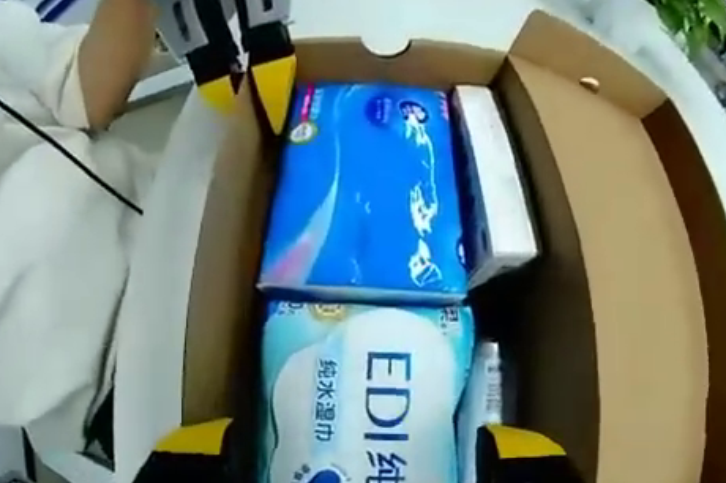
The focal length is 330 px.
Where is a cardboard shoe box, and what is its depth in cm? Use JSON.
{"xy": [624, 333], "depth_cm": 10.4}
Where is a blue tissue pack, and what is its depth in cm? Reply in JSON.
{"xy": [363, 231], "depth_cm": 15.1}
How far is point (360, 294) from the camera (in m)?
0.145
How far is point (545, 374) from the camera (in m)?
0.132
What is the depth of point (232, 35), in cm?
13.5
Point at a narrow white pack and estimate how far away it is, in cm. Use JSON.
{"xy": [501, 243], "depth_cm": 14.1}
